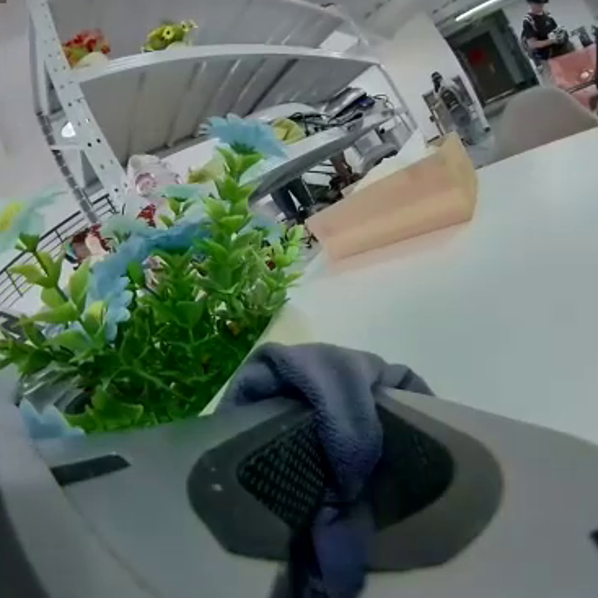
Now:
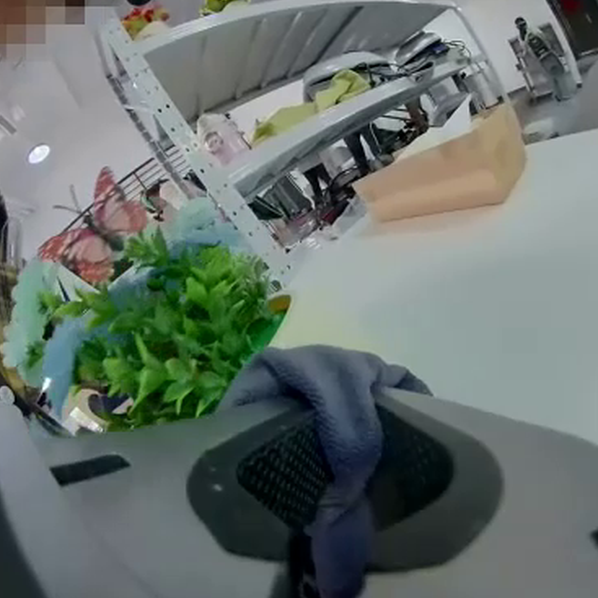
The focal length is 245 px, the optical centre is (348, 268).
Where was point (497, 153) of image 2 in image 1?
[461, 172]
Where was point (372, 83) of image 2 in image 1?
[307, 132]
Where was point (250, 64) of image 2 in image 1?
[185, 110]
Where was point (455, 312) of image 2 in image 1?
[475, 324]
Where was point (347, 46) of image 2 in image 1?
[280, 100]
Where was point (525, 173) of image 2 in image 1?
[479, 194]
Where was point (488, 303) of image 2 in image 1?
[508, 307]
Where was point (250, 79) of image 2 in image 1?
[183, 126]
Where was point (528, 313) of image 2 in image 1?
[558, 304]
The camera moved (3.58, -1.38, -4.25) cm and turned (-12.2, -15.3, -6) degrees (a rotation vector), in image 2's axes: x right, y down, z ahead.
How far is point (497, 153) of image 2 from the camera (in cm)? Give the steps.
Match in image 1: (461, 172)
Lens distortion: too large to triangulate
Depth ≈ 22.4 cm
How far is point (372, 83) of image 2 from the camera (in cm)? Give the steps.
Match in image 1: (307, 132)
Lens distortion: too large to triangulate
Depth ≈ 83.6 cm
